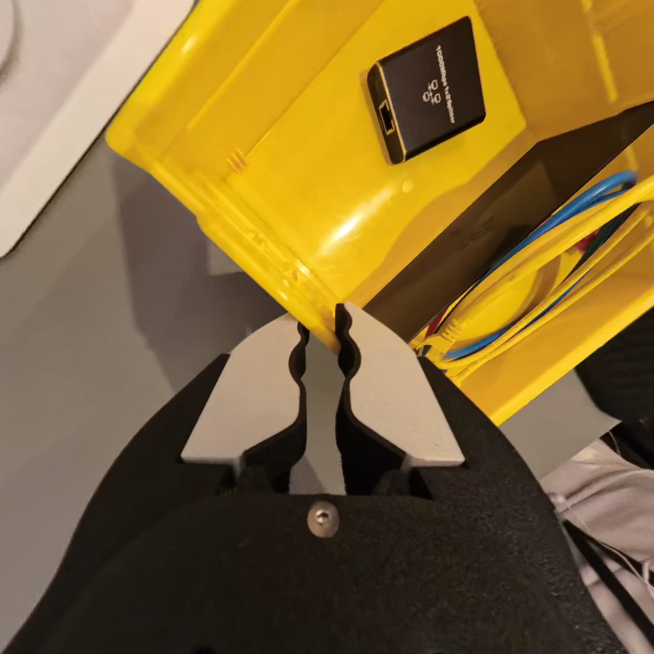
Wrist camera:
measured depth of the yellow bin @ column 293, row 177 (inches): 7
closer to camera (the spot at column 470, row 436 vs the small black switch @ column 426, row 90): spot at column 470, row 436
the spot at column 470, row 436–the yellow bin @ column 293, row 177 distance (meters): 0.18
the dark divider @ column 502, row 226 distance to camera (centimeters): 17
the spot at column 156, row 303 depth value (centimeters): 20
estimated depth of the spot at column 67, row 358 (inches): 8
